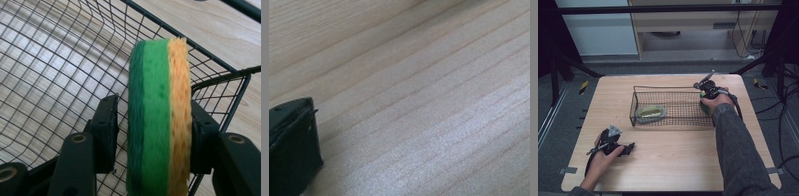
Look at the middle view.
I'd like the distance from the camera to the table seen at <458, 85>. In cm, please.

10.8

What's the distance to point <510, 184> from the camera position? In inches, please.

3.6

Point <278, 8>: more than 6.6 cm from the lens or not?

Yes

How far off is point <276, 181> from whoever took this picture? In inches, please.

2.7

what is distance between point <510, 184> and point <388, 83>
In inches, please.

2.3

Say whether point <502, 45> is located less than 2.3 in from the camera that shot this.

No

